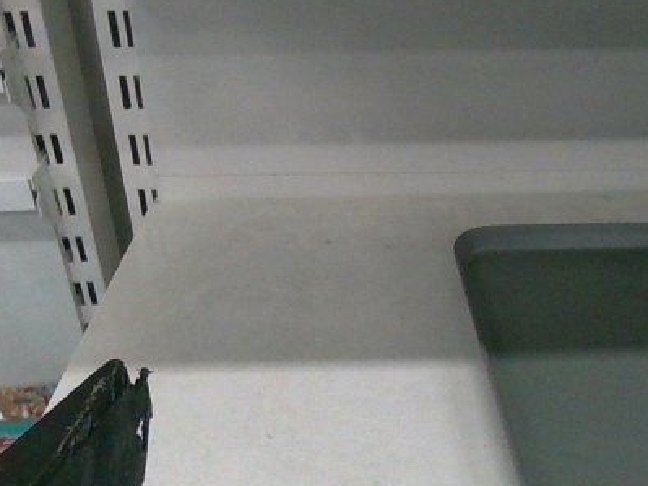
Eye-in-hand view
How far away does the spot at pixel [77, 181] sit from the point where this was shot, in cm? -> about 55.6 centimeters
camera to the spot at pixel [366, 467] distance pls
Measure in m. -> about 0.314 meters
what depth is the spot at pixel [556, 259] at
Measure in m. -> about 0.453 meters
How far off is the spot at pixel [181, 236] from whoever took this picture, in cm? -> about 50.9 centimeters
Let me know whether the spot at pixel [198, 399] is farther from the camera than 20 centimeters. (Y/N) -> Y
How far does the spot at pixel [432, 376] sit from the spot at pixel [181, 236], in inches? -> about 9.3 inches
